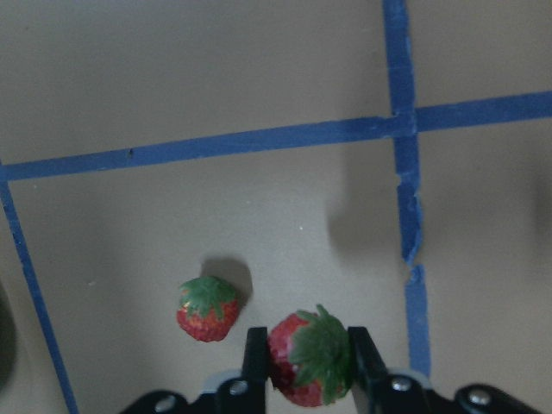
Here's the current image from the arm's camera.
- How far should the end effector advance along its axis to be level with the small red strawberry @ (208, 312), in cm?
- Looks like 3.6 cm.
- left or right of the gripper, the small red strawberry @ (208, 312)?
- For the small red strawberry @ (208, 312), it's left.
